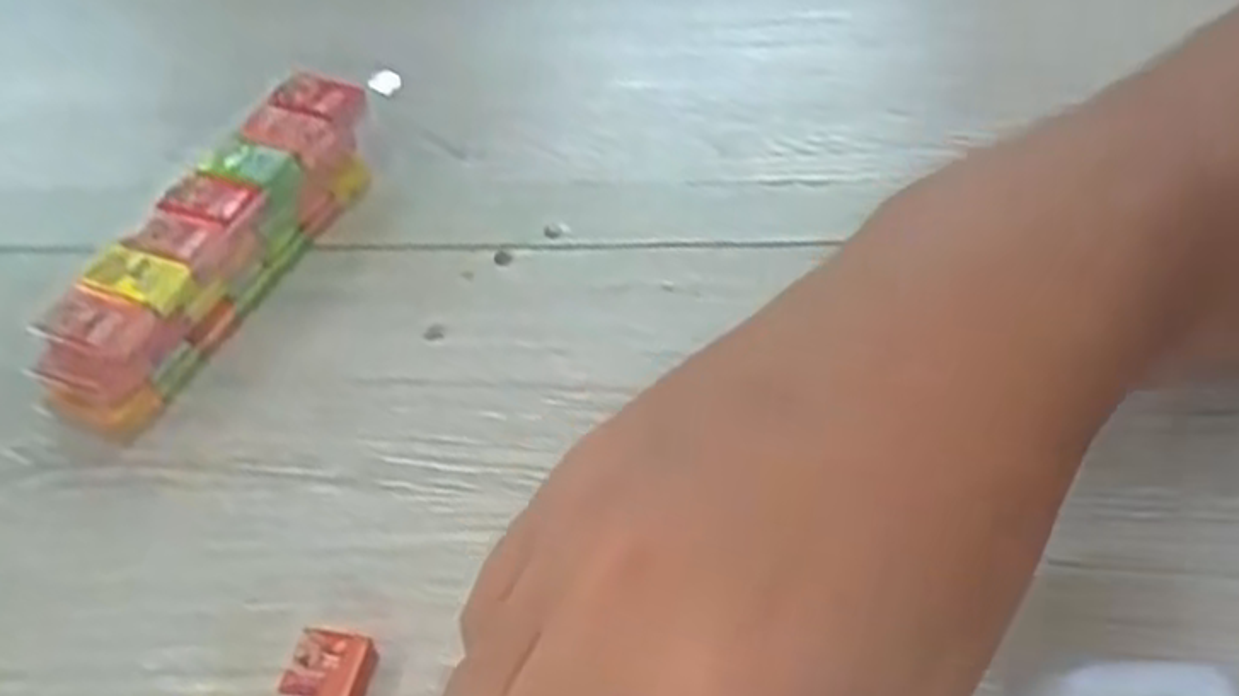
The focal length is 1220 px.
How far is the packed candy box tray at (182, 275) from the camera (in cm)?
36.9
